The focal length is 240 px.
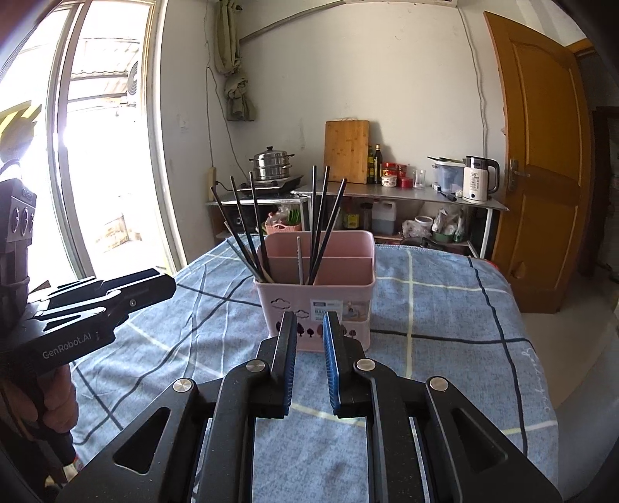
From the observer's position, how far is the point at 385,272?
48.1 centimetres

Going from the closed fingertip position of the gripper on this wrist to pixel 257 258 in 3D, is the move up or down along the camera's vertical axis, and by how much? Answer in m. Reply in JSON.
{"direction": "up", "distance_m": 0.039}

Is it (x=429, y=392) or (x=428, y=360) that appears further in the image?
(x=428, y=360)

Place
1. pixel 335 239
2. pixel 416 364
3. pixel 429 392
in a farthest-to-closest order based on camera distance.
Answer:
pixel 335 239, pixel 416 364, pixel 429 392

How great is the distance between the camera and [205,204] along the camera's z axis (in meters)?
1.467

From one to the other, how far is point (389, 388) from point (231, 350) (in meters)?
0.294

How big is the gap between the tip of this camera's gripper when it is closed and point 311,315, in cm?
16.0

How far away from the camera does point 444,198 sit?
3.445ft

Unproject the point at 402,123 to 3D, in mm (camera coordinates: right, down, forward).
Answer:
(610, -884, 1271)

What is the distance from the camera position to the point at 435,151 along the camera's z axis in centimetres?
126.3

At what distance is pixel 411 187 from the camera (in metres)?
1.333

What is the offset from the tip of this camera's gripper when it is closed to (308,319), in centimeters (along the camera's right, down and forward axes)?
(-0.1, 3.8, 16.2)

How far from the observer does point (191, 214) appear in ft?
4.528

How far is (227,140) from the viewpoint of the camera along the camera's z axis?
59.69 inches

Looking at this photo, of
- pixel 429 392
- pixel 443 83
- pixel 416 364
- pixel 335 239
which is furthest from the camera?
pixel 443 83

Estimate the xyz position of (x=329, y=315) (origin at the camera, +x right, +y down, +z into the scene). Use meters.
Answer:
(0.010, 0.027, 0.114)

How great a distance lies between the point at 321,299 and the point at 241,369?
20.1 centimetres

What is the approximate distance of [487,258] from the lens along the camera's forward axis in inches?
42.92

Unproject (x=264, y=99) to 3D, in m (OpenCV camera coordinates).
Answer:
(-0.333, -1.220, 1.490)

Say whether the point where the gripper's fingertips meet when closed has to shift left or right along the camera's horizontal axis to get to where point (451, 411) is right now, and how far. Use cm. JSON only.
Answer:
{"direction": "right", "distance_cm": 4.3}

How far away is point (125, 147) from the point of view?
2.068 m

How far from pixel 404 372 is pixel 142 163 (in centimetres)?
165.0

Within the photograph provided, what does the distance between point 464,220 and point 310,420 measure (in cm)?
152.4

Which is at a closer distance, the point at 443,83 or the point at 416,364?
the point at 416,364

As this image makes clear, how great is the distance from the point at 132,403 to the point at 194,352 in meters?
0.130

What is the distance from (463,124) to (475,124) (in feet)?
0.298

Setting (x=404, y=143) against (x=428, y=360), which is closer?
(x=428, y=360)
